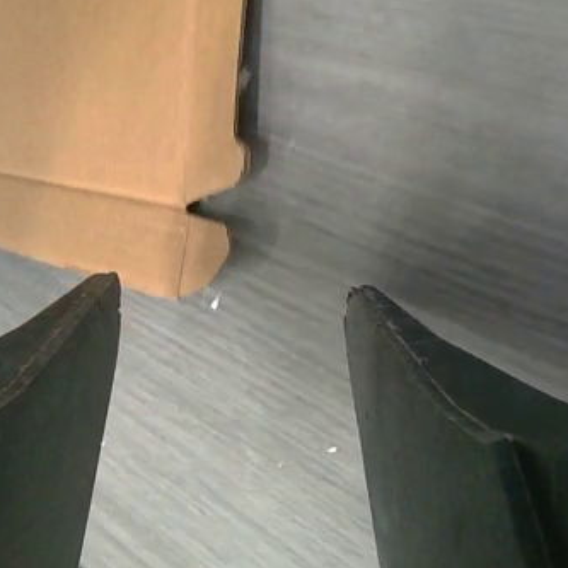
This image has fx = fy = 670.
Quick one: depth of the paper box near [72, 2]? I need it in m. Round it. Looks like 0.19 m.
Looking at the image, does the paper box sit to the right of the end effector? No
